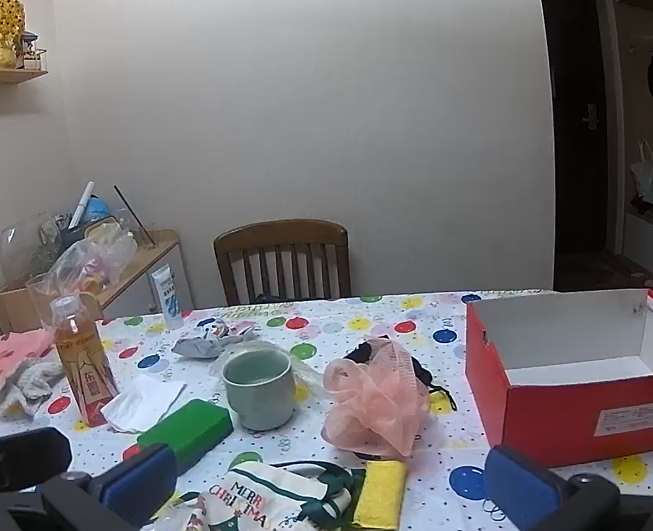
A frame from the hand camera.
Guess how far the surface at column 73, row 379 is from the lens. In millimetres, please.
The depth is 579 mm.

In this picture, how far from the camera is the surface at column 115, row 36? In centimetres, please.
Estimated at 138.4 cm.

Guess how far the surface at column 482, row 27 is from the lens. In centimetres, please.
The surface at column 482, row 27 sits about 133.6 cm away.

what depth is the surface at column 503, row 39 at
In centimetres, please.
That's 134.1 cm.

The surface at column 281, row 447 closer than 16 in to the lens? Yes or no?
no

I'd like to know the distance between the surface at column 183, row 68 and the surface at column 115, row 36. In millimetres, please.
~293 mm

